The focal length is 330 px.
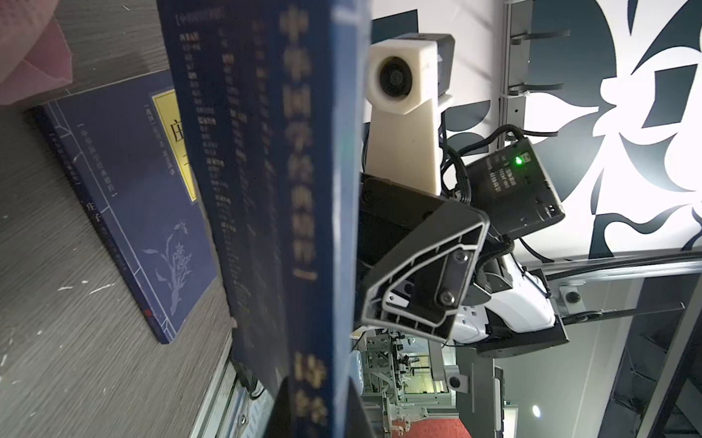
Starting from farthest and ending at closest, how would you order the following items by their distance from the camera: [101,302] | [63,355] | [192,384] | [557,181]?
[557,181], [192,384], [101,302], [63,355]

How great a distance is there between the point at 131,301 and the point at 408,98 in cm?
23.4

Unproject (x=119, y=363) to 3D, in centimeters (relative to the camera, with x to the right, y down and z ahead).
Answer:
(-16.1, 9.4, 21.7)

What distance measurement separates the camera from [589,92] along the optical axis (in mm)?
641

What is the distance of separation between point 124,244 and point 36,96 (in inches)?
3.92

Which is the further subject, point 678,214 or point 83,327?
point 678,214

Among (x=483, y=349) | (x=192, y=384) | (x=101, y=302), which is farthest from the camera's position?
(x=483, y=349)

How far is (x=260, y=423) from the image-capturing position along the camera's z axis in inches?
16.68

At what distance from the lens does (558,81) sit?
62.9 cm

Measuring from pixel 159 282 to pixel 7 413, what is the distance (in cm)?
11.5

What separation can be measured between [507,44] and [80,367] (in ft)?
2.27

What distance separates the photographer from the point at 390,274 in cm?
15.3

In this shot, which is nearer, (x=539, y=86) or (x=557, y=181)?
(x=539, y=86)

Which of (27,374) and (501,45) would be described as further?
(501,45)

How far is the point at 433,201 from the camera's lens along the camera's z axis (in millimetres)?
181

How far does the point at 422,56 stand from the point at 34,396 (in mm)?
259

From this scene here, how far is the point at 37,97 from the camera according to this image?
175mm

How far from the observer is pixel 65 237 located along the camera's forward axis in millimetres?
185

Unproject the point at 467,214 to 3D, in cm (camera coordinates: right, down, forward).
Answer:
(5.3, -0.2, 16.2)

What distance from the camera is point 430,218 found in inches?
6.60

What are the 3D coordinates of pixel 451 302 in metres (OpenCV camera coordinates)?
(0.046, 0.036, 0.164)

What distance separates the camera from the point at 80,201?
7.76 inches

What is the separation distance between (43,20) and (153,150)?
0.437 feet
